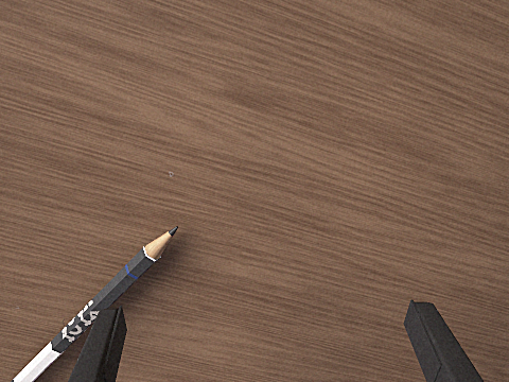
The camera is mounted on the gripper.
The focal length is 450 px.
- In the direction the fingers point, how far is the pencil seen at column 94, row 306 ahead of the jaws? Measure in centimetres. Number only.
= 3.5
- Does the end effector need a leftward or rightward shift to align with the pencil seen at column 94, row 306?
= left
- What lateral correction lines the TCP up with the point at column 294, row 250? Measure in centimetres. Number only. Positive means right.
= 1.5
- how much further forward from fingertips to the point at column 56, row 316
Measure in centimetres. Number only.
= 4.2
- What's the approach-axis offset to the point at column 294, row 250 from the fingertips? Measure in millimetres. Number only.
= 42
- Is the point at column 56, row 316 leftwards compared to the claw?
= Yep.
